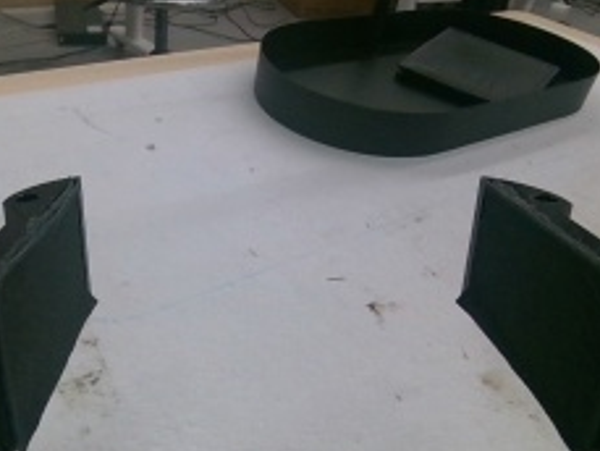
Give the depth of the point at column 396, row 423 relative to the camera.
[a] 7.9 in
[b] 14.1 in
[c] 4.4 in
a
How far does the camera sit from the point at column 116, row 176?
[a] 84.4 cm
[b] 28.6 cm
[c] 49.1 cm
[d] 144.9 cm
b
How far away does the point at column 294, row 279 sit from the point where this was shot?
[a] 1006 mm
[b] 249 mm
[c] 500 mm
b
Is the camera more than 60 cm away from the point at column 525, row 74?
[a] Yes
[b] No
b
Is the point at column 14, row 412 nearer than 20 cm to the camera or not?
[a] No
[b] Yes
b
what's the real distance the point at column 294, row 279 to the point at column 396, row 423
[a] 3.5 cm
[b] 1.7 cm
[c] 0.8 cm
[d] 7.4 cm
d
